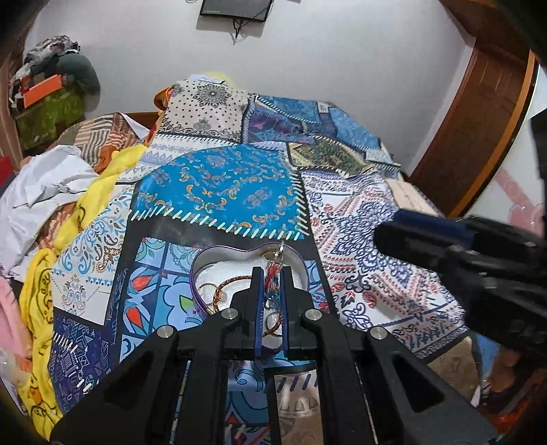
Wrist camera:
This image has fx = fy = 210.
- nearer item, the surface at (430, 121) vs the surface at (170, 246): surface at (170, 246)
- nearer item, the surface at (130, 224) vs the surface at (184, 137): surface at (130, 224)
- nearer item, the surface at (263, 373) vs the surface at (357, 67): surface at (263, 373)
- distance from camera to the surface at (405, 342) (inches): 5.2
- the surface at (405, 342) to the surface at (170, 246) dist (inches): 9.3
